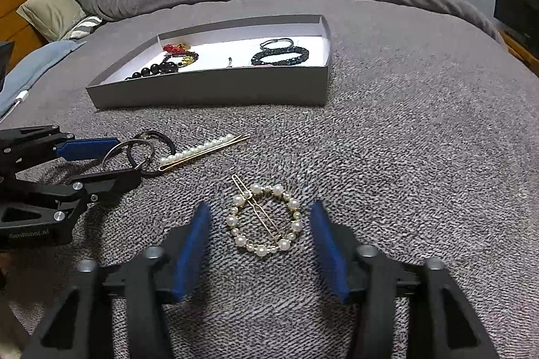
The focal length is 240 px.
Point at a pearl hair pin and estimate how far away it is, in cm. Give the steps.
Location: (249, 196)
Edges: (229, 213), (301, 223)
Apparent size = sqrt((301 - 229)^2 + (223 - 213)^2) = 73 px
Physical size ≈ 4.0 cm
Distance = focal length * physical size / apparent size = 240 * 4.0 / 73 = 13.2 cm
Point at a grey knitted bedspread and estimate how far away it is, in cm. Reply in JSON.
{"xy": [433, 148], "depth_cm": 13.8}
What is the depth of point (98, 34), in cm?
73.9
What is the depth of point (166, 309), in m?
0.098
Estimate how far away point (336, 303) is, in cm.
9.4
